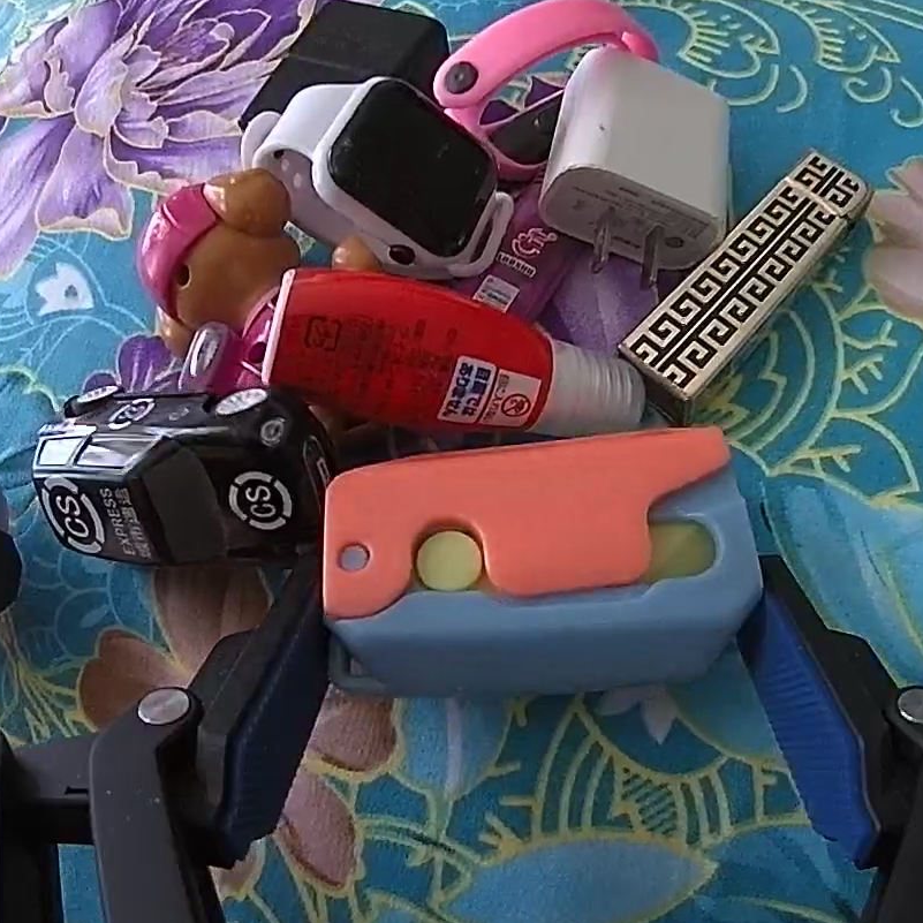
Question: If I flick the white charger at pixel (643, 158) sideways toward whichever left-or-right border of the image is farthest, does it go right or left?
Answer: left

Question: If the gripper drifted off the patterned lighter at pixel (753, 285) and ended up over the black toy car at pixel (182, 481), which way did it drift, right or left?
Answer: left

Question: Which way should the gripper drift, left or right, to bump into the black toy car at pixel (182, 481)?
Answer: left

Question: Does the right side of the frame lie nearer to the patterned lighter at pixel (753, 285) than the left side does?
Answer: yes

